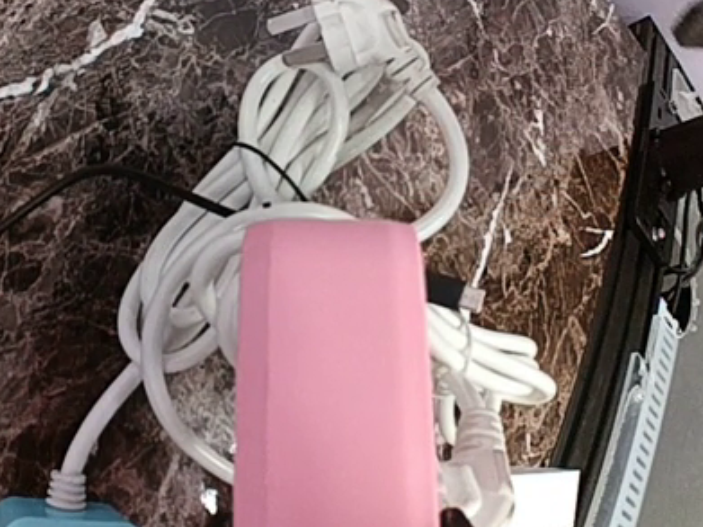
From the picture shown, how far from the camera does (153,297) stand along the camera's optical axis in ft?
0.603

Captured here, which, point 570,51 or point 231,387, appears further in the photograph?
point 570,51

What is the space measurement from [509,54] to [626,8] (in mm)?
343

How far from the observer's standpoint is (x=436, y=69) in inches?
13.90

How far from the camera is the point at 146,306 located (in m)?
0.188

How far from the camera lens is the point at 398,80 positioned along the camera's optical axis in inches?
8.48

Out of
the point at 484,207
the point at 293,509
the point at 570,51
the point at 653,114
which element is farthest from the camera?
the point at 653,114

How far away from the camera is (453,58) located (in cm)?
36.5

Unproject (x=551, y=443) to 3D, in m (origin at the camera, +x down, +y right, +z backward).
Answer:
(0.111, 0.122, -0.355)

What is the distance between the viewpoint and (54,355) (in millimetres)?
199

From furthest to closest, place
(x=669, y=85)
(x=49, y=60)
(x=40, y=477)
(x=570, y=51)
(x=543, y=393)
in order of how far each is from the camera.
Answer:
1. (x=669, y=85)
2. (x=570, y=51)
3. (x=543, y=393)
4. (x=49, y=60)
5. (x=40, y=477)

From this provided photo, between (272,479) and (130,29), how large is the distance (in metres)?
0.216

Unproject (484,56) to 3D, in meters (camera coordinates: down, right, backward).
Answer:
(-0.136, 0.089, -0.388)

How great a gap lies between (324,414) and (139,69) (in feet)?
0.652

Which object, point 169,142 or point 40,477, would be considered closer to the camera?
point 40,477

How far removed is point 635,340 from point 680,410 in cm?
9.9

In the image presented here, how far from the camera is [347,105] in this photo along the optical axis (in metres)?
0.221

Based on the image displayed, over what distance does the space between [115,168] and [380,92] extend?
0.105m

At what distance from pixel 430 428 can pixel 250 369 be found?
28mm

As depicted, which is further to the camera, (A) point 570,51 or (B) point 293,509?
(A) point 570,51

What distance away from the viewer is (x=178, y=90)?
0.810 feet

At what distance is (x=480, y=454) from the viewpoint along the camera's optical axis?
14.9 cm

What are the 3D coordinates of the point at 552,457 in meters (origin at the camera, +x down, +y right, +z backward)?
(0.121, 0.124, -0.355)
